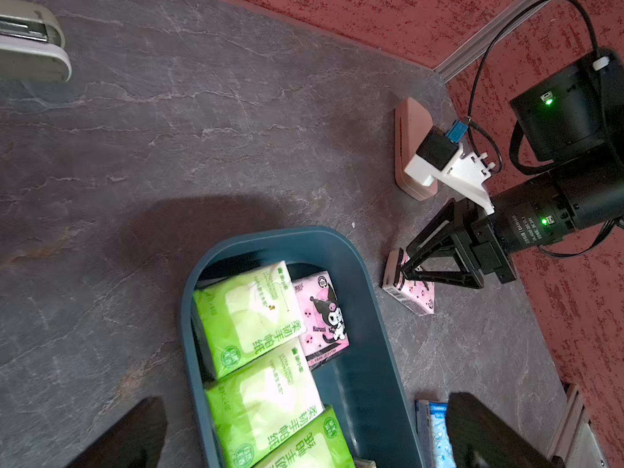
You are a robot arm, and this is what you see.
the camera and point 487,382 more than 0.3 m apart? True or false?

True

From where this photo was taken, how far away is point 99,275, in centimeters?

20.5

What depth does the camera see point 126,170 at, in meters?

0.236

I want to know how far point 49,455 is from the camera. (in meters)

0.166

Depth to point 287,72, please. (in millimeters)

387

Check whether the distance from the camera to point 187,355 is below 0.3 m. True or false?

True

